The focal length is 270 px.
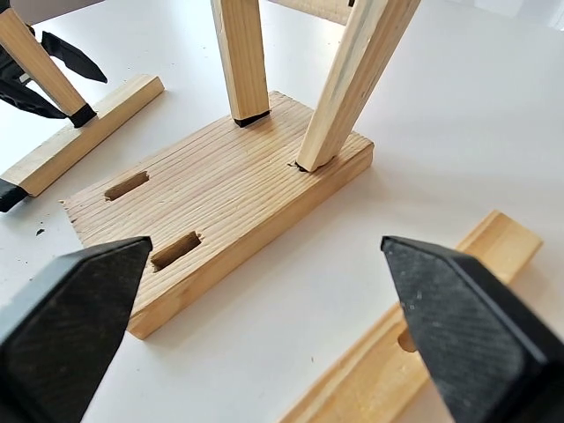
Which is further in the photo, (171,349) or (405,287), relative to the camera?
(171,349)

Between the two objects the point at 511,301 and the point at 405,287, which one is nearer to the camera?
the point at 511,301

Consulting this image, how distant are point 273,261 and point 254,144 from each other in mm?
107

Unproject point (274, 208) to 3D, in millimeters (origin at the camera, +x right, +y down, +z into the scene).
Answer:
(-2, -13, 194)

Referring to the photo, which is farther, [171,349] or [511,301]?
[171,349]

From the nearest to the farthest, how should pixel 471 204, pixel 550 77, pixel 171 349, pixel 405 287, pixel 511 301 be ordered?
1. pixel 511 301
2. pixel 405 287
3. pixel 171 349
4. pixel 471 204
5. pixel 550 77

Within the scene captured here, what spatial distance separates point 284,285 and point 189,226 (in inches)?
3.12

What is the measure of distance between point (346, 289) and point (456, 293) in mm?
122

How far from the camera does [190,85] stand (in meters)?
0.364

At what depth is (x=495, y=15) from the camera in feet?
1.314

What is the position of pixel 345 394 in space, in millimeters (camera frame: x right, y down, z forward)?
(33, 81, 129)

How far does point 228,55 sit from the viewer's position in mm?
217

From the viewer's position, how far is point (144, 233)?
19.2cm

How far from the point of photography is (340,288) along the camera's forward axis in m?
0.181

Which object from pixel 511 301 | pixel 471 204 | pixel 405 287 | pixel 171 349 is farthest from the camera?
pixel 471 204

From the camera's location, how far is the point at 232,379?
0.156 meters

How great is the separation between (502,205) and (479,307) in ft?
0.679

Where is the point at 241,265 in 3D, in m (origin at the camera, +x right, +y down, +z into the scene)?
(-0.026, 0.029, 0.198)

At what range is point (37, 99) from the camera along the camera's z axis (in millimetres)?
267

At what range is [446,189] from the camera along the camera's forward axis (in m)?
0.223

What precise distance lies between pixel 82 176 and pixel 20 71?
0.118 metres

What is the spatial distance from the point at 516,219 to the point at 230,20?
0.263 m

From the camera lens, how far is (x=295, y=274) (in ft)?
0.624
